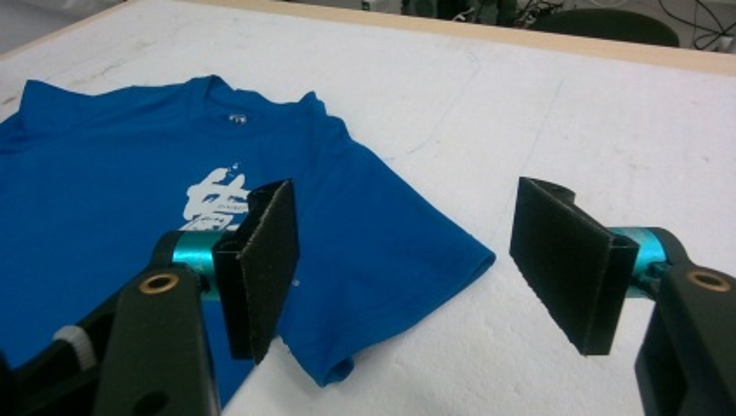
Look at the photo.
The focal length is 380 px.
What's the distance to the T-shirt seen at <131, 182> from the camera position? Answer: 29.0 cm
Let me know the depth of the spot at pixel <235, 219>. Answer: 24.9 cm
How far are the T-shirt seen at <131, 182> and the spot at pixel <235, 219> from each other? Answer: 10.8 cm
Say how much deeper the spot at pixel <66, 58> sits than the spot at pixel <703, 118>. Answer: 23.0 cm
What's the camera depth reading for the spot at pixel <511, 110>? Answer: 29.4 cm
